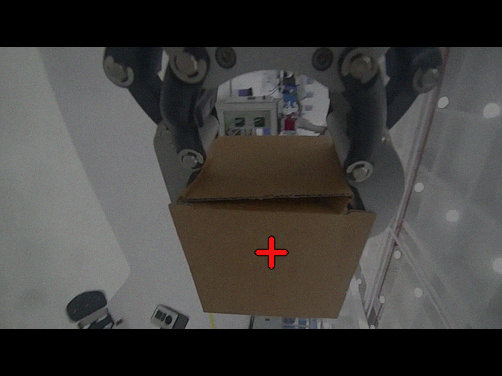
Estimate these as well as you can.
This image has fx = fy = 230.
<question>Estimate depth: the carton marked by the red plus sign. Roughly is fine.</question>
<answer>105 mm</answer>
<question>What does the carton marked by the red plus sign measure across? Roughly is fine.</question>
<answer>85 mm</answer>
